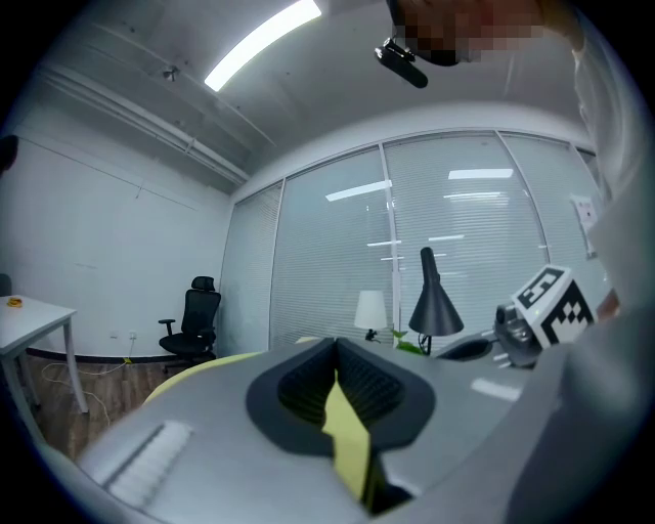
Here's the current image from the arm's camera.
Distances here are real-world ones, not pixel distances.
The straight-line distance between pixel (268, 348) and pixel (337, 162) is 1.94 m.
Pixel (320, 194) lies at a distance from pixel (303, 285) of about 0.85 m.
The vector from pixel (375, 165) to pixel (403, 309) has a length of 1.18 m.
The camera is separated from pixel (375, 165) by 1.19 m.
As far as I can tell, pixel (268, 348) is 1.29 m from the camera.
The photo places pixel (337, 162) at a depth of 1.39 m.
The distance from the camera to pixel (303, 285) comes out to 1.26 m.
